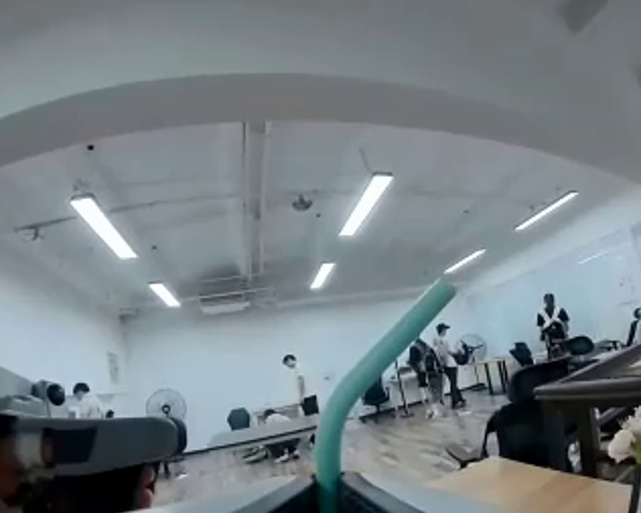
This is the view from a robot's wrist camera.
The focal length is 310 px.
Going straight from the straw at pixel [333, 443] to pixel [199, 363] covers 5.81 m.
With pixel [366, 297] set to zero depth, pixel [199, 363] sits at -0.90 m.
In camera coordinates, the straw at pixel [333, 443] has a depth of 0.08 m.
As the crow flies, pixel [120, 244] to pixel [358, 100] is 2.85 m.
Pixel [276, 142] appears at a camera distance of 3.17 m.
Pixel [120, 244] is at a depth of 2.93 m.
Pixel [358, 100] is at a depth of 1.16 m.
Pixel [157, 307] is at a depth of 5.40 m.
